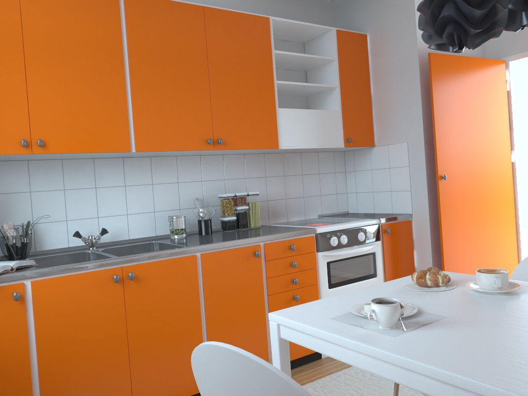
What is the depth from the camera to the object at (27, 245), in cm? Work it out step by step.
Opposite edges: (32, 229), (21, 258)
True size across the view ≈ 16.9 cm
Size in pixels = √((32 − 21)² + (258 − 229)²) = 31 px
Focal length ≈ 460 px
Depth = focal length × true size ÷ size in pixels = 460 × 16.9 ÷ 31 = 250.8 cm
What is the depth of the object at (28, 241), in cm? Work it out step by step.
Opposite edges: (31, 228), (26, 257)
True size across the view ≈ 16.2 cm
Size in pixels = √((31 − 26)² + (257 − 228)²) = 29 px
Depth = focal length × true size ÷ size in pixels = 460 × 16.2 ÷ 29 = 257.0 cm
